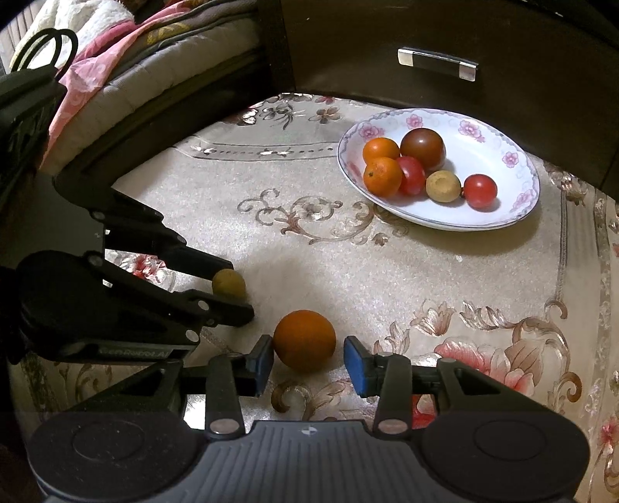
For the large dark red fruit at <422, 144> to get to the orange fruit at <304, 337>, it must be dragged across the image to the left.
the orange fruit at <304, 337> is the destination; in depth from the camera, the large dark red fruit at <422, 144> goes closer
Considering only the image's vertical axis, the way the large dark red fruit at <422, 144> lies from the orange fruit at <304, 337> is up.
